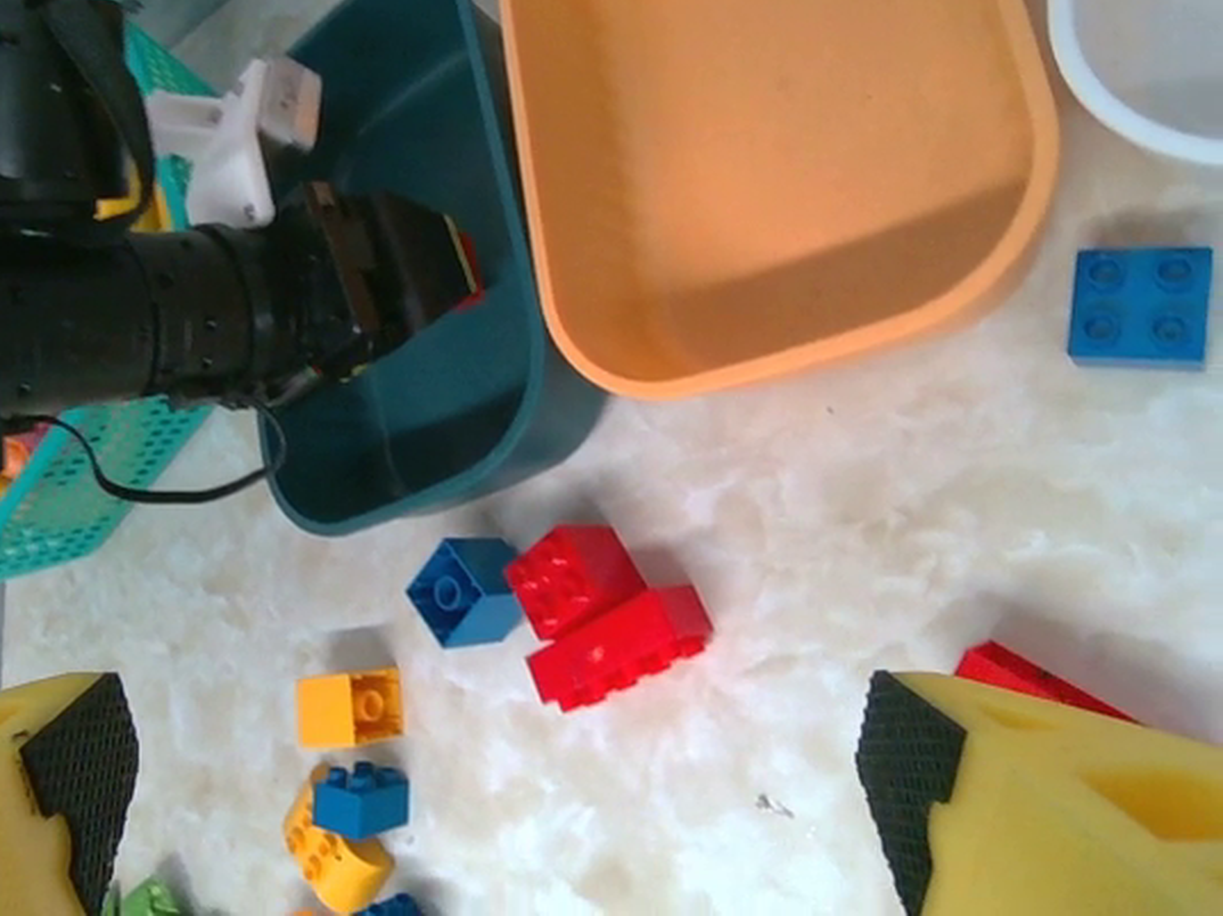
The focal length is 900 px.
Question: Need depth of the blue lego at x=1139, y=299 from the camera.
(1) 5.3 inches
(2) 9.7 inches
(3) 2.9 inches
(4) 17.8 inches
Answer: (2) 9.7 inches

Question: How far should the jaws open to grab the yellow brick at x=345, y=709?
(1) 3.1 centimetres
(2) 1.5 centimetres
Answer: (1) 3.1 centimetres

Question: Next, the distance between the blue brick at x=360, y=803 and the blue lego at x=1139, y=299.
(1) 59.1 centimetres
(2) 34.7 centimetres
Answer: (2) 34.7 centimetres

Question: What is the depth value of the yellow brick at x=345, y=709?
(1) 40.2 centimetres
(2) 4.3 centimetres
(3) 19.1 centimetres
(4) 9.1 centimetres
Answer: (1) 40.2 centimetres

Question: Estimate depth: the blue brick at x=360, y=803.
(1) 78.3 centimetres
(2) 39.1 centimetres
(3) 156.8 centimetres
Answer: (2) 39.1 centimetres

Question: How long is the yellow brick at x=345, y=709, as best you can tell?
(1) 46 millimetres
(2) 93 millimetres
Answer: (1) 46 millimetres

